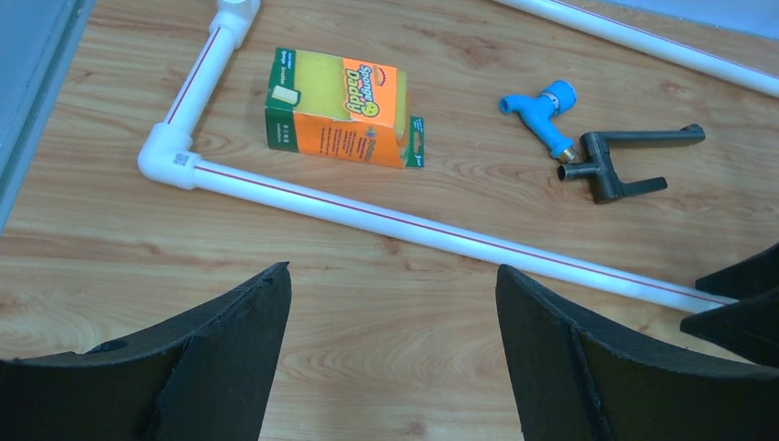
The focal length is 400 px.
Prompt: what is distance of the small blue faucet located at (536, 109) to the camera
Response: 467 mm.

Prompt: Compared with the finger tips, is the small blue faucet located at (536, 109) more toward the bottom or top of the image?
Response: Top.

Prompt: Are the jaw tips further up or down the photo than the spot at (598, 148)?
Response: Down.

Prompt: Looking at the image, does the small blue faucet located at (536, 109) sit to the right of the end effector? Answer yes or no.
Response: Yes.

